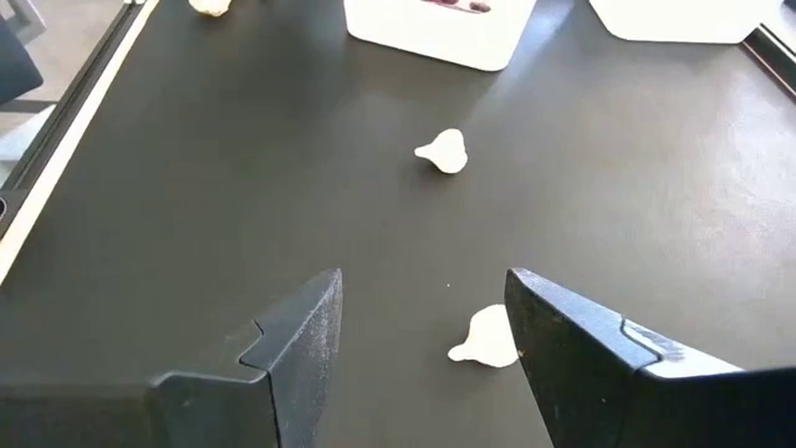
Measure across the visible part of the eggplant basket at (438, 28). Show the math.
Physical size: about 18.0 cm
Opposite edges: (351, 36), (520, 36)
Size in the image = 520 - 351 = 169 px
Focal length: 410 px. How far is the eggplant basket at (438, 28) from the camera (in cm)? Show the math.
Distance = focal length * physical size / size in the image = 410 * 18.0 / 169 = 43.7 cm
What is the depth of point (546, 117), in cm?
39.4
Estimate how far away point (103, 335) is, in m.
0.241
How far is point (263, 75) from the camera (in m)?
0.397
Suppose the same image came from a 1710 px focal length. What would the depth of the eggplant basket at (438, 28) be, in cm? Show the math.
Distance = focal length * physical size / size in the image = 1710 * 18.0 / 169 = 182.1 cm
